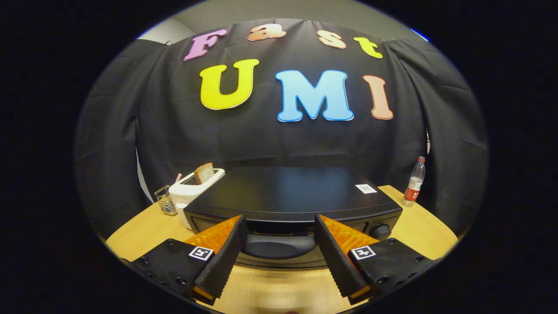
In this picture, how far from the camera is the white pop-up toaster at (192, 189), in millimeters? 284
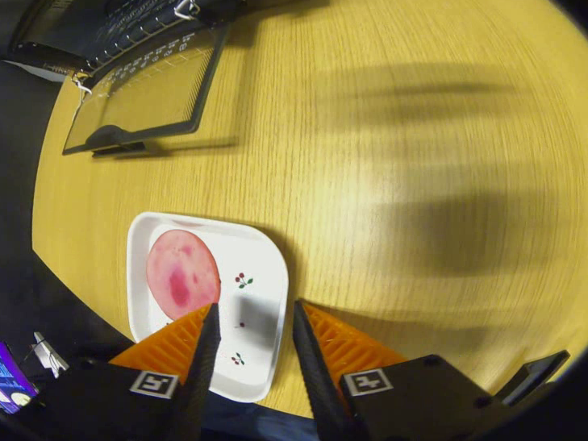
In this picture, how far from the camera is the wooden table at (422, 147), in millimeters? 132
